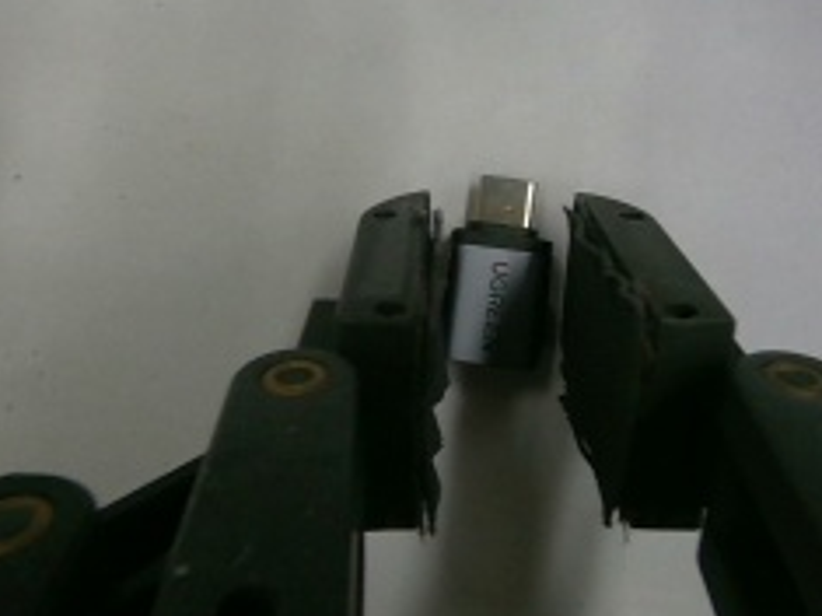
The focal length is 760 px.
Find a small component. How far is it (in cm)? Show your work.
Location: (498, 250)
Edge pixels: (454, 269), (548, 274)
Size in the image = sqrt((548 - 454)^2 + (274 - 269)^2) = 94 px
True size ≈ 1.2 cm
Distance from the camera = focal length * true size / size in the image = 760 * 1.2 / 94 = 9.7 cm
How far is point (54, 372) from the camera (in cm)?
10.9
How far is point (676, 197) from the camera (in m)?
0.112
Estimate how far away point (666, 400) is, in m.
0.072
